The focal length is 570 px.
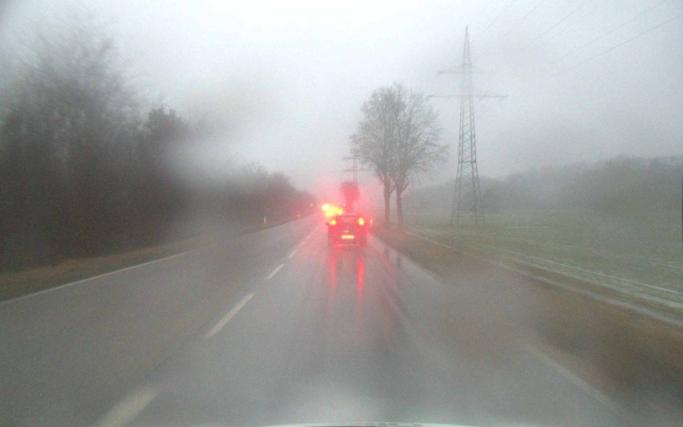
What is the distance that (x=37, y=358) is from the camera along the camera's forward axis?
588cm

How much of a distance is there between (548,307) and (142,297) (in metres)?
6.98

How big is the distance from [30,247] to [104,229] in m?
3.90

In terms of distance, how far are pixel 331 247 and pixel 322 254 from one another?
45 centimetres

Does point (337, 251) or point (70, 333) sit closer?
point (70, 333)

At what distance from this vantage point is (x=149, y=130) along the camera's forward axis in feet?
105

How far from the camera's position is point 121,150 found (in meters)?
28.1

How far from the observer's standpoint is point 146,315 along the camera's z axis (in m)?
8.58

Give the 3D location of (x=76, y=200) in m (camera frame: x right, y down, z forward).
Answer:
(-10.77, -0.35, 22.87)

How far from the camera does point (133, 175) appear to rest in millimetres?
28146

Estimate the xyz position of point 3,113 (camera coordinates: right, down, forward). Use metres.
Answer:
(-14.32, -3.84, 23.94)

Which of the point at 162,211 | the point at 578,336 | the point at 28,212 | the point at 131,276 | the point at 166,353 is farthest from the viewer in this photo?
the point at 162,211

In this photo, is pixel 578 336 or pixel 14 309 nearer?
pixel 578 336

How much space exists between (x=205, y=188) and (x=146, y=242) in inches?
700

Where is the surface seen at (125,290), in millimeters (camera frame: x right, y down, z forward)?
(-4345, 1493, 11258)

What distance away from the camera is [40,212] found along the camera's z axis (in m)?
20.0

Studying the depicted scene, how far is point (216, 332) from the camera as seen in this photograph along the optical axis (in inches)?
285

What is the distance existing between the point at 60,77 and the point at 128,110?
3.97 meters

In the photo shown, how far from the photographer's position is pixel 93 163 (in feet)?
83.2

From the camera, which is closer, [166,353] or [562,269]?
[166,353]

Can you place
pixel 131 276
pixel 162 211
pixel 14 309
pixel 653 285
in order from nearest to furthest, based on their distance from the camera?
1. pixel 14 309
2. pixel 131 276
3. pixel 653 285
4. pixel 162 211

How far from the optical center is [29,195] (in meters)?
19.5

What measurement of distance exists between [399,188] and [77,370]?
3901 centimetres
